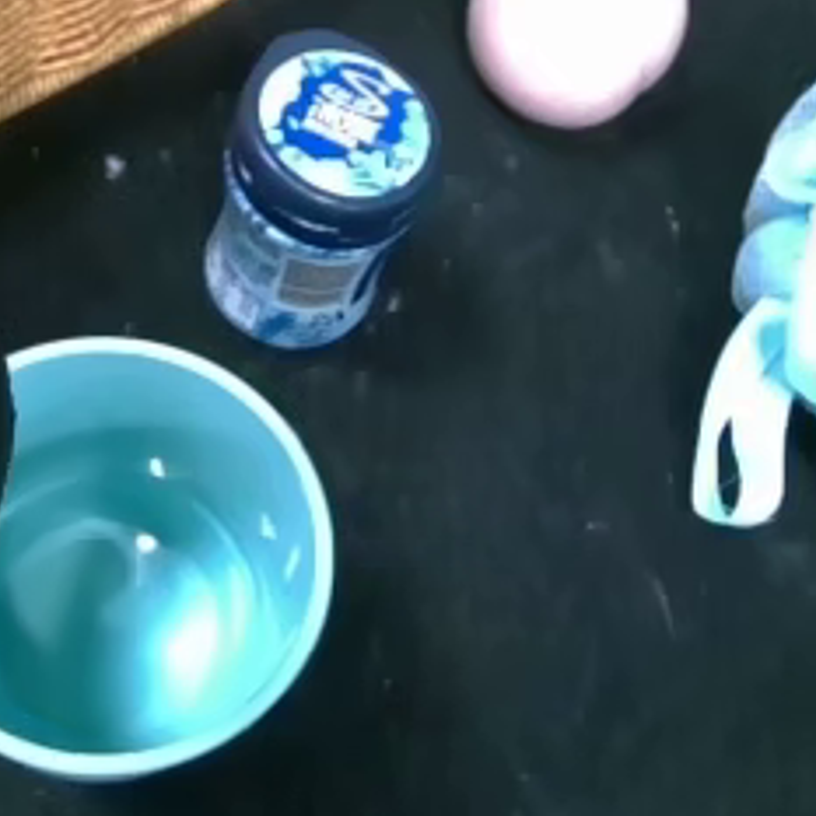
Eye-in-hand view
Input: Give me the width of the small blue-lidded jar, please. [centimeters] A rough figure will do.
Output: roughly 4 centimeters
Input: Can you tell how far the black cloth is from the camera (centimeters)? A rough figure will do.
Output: roughly 29 centimeters
